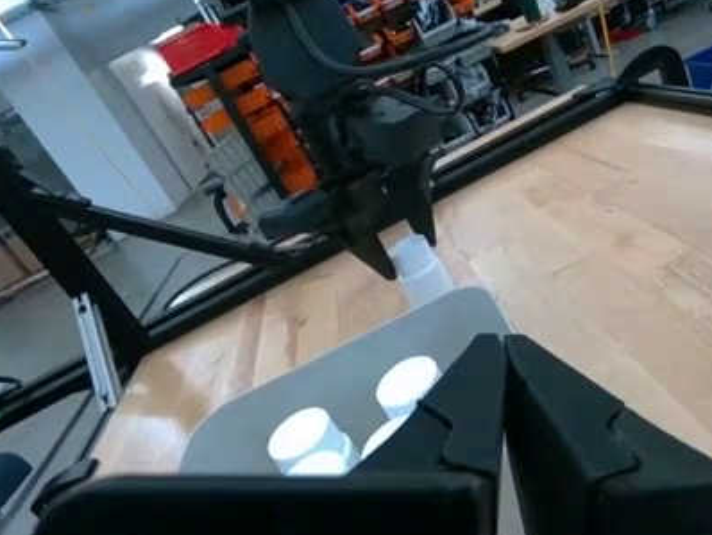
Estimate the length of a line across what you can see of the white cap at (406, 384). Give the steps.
Real span ≈ 3.5 cm
Endpoints: (384, 407), (432, 359)
Apparent span = √((432 - 384)² + (407 - 359)²) = 68 px
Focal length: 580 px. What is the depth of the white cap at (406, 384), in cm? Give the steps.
Distance from the camera = focal length × real span / apparent span = 580 × 3.5 / 68 = 29.9 cm
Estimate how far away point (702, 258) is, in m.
0.404
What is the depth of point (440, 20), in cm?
236.9
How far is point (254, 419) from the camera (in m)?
0.348
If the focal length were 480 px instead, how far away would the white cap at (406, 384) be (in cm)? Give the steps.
Distance from the camera = focal length × real span / apparent span = 480 × 3.5 / 68 = 24.7 cm
